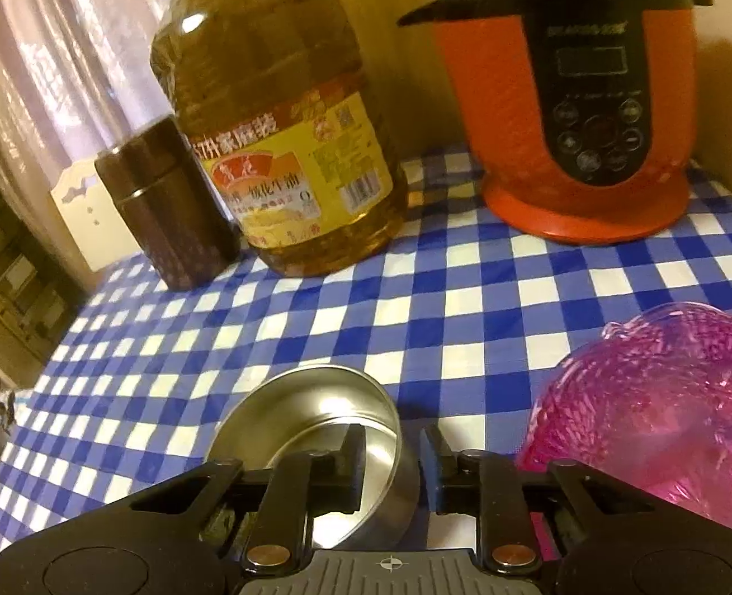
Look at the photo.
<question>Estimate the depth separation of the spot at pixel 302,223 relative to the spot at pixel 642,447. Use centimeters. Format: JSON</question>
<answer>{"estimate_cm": 18.5}</answer>
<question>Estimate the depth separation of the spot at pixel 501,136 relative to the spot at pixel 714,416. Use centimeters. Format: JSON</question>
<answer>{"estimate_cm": 13.7}</answer>
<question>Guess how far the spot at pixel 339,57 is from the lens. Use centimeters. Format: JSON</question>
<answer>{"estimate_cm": 29.5}</answer>
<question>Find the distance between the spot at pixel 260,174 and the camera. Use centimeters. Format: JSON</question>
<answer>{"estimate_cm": 31.4}</answer>
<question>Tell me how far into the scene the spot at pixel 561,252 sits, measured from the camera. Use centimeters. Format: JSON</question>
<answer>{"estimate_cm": 30.2}</answer>
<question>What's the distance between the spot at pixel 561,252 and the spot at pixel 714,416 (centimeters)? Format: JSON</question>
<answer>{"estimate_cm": 18.3}</answer>
